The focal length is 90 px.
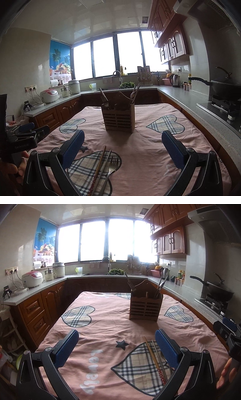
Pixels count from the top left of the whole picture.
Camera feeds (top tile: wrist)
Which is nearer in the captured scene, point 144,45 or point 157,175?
point 157,175

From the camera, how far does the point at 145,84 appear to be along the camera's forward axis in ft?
6.124

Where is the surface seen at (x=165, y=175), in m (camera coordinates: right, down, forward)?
(0.116, 0.194, 0.174)

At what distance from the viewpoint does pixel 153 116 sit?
56.6 centimetres

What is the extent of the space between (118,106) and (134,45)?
2.176 meters

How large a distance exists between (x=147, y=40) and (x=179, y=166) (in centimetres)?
255.5

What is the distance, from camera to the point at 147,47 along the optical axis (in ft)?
6.457

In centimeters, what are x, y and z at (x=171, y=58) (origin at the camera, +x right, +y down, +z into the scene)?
(78.6, -72.7, 121.6)

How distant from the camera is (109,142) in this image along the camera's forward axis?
0.367 meters

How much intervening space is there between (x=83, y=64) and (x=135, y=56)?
1.457 m

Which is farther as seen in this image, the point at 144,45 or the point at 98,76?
the point at 98,76

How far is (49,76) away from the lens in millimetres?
1400

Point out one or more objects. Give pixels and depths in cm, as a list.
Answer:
- chopsticks (97, 170): 22.2 cm

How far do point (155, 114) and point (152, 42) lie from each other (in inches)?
80.66

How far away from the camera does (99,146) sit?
13.47 inches

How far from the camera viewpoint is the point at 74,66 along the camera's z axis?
2345mm

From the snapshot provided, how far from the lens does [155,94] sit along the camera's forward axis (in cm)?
149.3

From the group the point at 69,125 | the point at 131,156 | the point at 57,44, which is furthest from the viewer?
the point at 57,44
